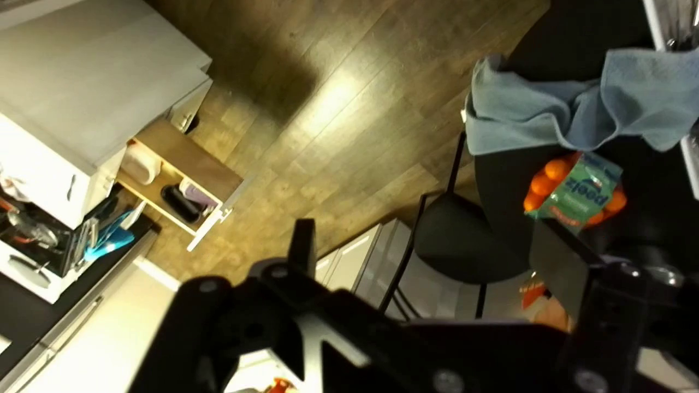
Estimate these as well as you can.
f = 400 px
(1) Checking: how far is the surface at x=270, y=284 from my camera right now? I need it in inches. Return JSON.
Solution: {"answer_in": 4.4}
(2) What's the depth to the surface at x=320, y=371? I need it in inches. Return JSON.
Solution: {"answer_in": 3.9}
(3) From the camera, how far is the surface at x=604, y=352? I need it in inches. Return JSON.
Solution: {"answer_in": 3.0}
